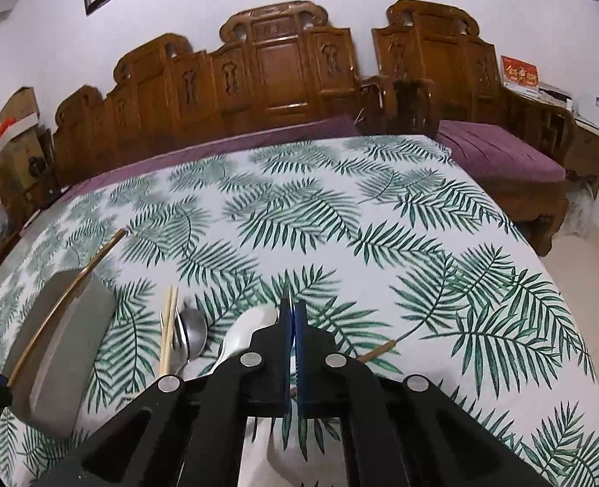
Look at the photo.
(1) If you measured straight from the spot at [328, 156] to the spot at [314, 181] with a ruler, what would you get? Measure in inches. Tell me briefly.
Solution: Just about 4.1 inches.
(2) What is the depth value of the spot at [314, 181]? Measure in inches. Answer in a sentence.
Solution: It's about 16.7 inches away.
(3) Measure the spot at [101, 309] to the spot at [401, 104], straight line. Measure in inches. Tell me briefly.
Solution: Approximately 35.6 inches.
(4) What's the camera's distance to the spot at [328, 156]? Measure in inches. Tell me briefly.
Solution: Maybe 19.5 inches.
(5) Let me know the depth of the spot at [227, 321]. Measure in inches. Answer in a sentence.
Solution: Its depth is about 9.2 inches.
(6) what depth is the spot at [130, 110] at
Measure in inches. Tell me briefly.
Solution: Approximately 44.4 inches.
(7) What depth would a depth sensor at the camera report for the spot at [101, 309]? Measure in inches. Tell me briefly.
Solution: Depth: 9.1 inches.
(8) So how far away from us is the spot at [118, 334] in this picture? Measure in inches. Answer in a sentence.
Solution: It's 9.0 inches away.
